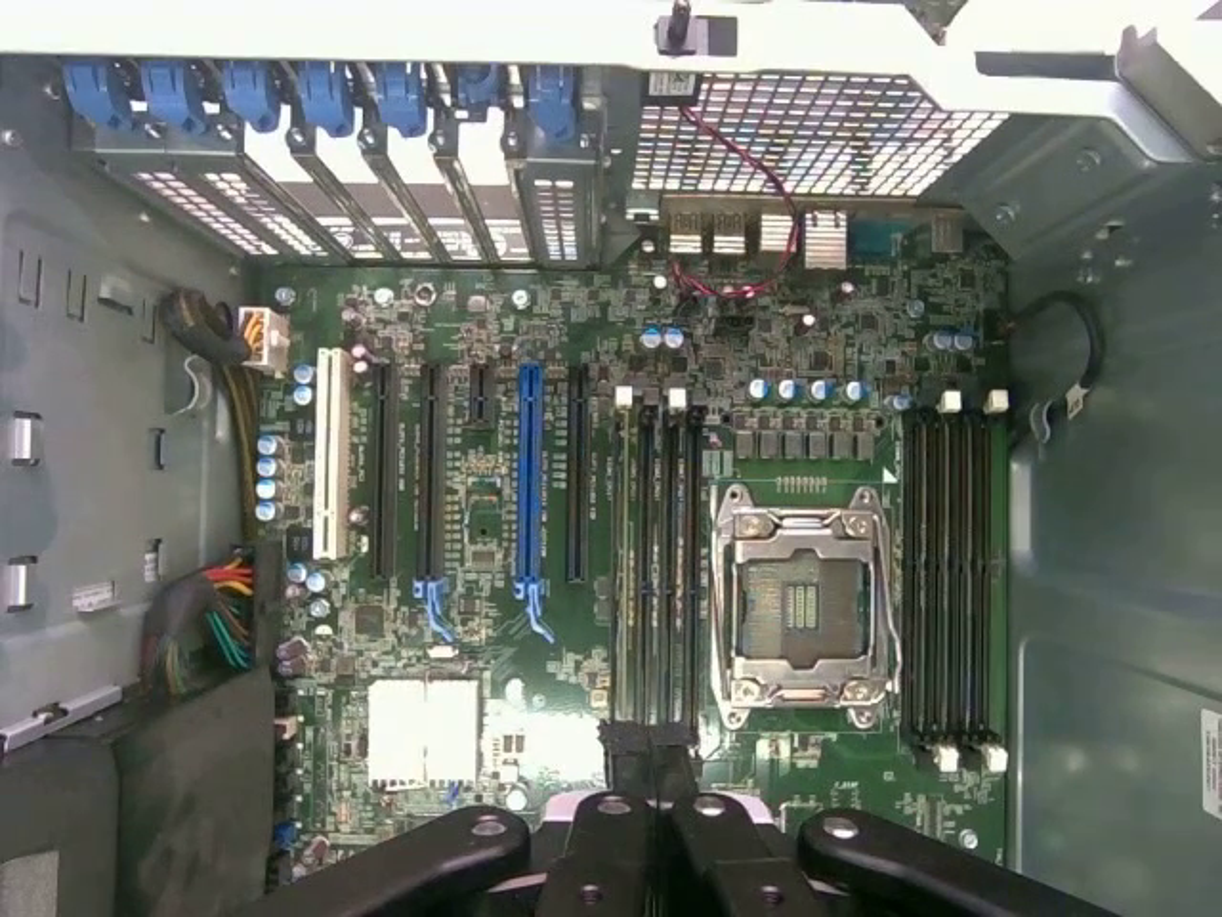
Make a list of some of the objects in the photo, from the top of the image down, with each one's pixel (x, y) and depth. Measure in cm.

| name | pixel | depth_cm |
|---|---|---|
| blue plastic clip | [400, 86] | 19.8 |
| blue plastic clip | [249, 88] | 19.8 |
| blue plastic clip | [552, 88] | 19.7 |
| blue plastic clip | [94, 88] | 19.6 |
| blue plastic clip | [478, 88] | 20.6 |
| blue plastic clip | [172, 90] | 19.8 |
| blue plastic clip | [325, 96] | 19.9 |
| white PCI slot | [333, 394] | 30.8 |
| black PCIe slot | [480, 400] | 31.3 |
| black PCIe slot | [579, 425] | 32.1 |
| black PCIe slot | [384, 428] | 31.4 |
| black memory slot | [913, 430] | 32.5 |
| black memory slot | [692, 440] | 32.2 |
| black PCIe slot | [430, 470] | 31.7 |
| black memory slot | [646, 503] | 32.2 |
| green motherboard | [466, 511] | 32.2 |
| black memory slot | [669, 528] | 32.1 |
| blue PCIe slot | [527, 577] | 31.1 |
| blue plastic clip | [432, 591] | 30.6 |

